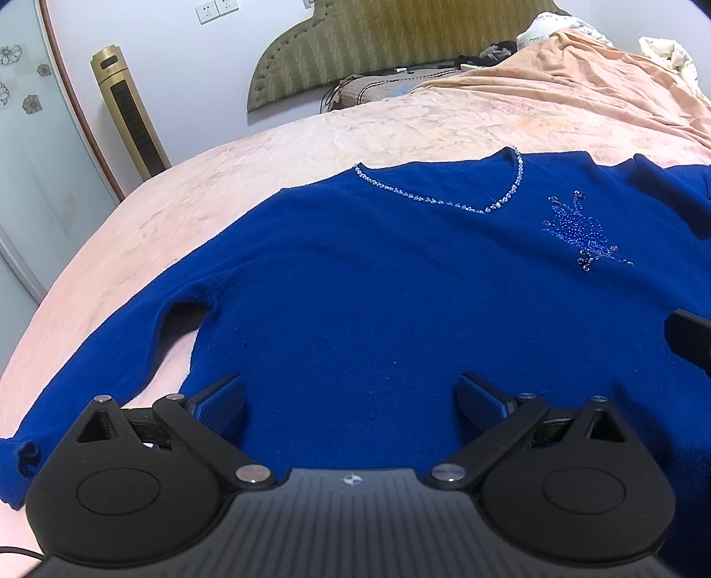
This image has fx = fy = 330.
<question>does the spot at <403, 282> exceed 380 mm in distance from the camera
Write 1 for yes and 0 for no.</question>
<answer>0</answer>
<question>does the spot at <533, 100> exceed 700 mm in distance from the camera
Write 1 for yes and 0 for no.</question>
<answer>0</answer>
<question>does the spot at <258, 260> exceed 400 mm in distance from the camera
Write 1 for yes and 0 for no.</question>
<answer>0</answer>
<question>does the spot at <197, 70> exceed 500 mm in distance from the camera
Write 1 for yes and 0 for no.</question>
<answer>1</answer>
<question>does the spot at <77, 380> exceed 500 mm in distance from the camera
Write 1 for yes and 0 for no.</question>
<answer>0</answer>
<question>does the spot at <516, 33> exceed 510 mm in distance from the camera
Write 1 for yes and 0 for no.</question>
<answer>1</answer>
